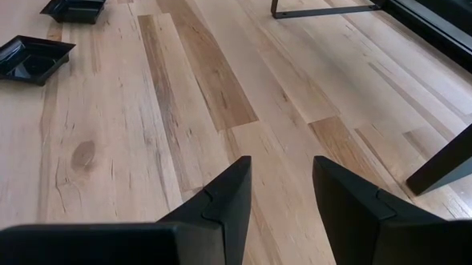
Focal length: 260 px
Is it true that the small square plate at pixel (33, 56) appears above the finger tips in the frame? Yes.
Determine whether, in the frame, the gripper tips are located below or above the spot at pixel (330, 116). In the frame, the gripper tips are below the spot at pixel (330, 116).
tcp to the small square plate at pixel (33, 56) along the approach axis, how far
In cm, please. Around 18.3cm forward.
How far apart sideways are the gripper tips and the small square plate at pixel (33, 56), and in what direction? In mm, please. My estimate is 254mm left.
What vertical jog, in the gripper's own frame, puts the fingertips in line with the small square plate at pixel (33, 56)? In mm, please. Go 27mm up.
